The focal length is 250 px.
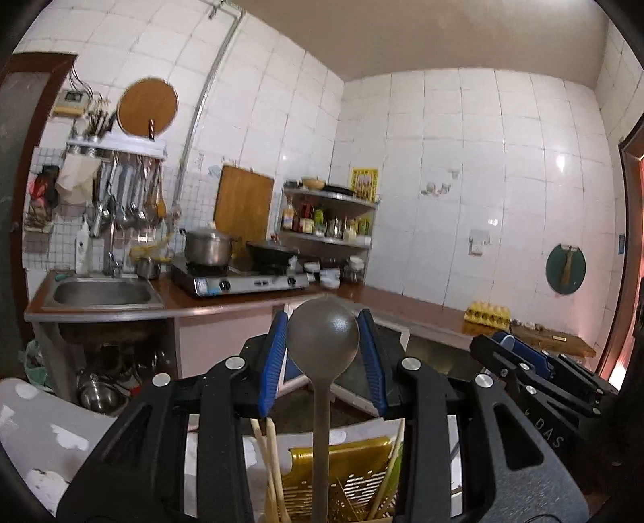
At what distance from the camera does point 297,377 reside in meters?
1.447

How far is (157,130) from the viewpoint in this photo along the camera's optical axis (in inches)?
39.38

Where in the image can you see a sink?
(101, 294)

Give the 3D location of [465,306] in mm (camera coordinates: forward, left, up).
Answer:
(1482, -987, -343)

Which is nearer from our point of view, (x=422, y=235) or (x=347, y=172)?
(x=422, y=235)

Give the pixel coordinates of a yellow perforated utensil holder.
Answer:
[354, 479]

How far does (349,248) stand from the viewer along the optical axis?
2.005 metres

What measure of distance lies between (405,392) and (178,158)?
4.932ft

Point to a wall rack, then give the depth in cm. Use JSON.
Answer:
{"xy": [129, 189], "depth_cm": 94.7}

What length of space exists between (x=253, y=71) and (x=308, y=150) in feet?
2.717

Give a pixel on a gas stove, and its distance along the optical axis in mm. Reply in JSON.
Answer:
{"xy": [246, 282], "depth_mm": 1110}

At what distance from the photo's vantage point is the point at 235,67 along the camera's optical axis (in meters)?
1.252

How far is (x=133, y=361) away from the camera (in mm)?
963

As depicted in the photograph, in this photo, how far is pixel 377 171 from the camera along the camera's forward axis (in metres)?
1.929

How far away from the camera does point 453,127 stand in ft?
4.986

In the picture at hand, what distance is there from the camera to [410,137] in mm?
1746

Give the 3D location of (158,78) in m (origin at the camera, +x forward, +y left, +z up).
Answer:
(0.882, 0.910, 0.991)

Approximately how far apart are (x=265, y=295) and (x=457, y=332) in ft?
3.138

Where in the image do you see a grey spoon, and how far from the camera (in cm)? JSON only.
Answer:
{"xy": [323, 342], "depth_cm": 9.9}

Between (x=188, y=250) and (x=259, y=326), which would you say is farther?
(x=259, y=326)

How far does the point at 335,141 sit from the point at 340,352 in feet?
7.829

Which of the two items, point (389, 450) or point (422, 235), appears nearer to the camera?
point (389, 450)
